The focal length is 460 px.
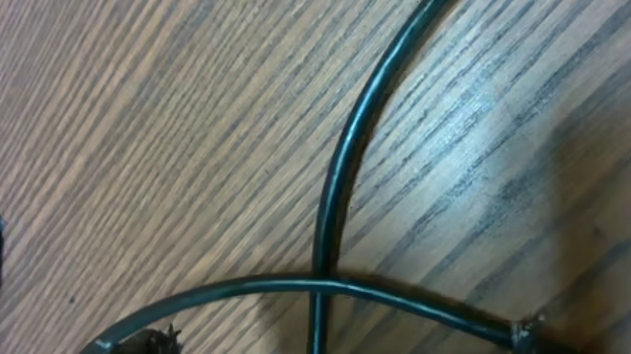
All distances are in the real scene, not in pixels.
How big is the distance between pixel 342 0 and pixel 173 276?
0.096 m

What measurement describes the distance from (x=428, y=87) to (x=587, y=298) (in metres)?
0.057

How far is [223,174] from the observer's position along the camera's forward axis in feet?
0.442

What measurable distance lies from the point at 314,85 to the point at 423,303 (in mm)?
61

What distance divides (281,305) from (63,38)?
0.392ft

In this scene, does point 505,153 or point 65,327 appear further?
point 65,327

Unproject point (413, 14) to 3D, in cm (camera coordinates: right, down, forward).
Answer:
(2.3, -3.7, 10.5)

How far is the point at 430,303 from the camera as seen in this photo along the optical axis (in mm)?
106

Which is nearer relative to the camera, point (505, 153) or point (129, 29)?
point (505, 153)

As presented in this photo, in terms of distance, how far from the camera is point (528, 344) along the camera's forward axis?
85 millimetres

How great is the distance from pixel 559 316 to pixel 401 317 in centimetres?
3.6

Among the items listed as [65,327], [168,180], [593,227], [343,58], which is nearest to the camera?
[593,227]

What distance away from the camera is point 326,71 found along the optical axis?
0.385 feet

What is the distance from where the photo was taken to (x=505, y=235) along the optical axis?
0.324ft

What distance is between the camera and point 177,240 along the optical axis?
0.473 ft

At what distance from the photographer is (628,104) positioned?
0.284 ft

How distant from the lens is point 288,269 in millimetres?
126

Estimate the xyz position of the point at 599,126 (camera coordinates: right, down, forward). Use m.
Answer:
(0.057, -0.010, 0.089)

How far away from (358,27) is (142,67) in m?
0.073

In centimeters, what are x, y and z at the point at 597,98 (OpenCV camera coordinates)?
(5.7, -1.6, 8.9)

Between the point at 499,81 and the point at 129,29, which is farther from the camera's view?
the point at 129,29

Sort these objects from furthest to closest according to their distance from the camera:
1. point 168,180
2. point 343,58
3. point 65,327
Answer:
point 65,327 > point 168,180 > point 343,58

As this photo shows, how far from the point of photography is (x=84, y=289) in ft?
0.547
